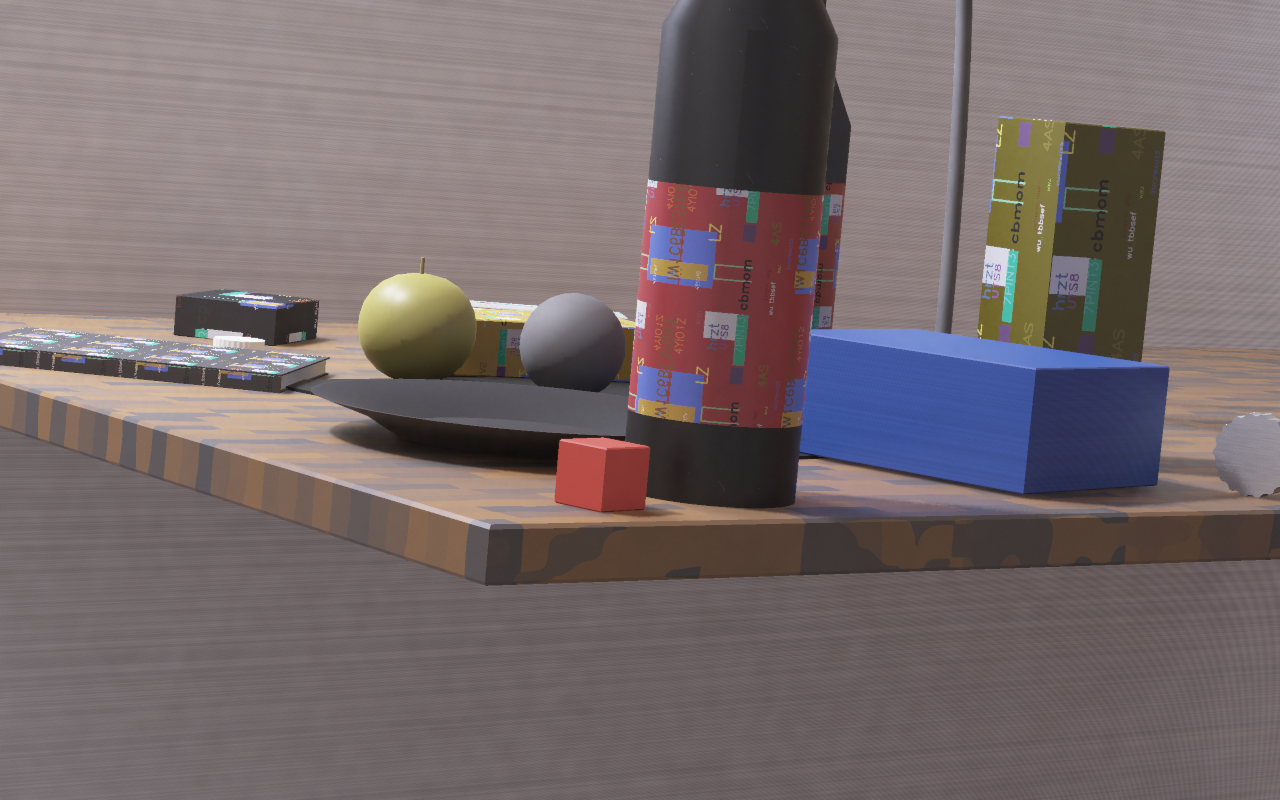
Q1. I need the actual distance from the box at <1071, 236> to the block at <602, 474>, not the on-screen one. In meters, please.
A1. 0.47

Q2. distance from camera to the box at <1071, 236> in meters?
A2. 1.80

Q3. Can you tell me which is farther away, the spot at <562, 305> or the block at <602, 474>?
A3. spot at <562, 305>

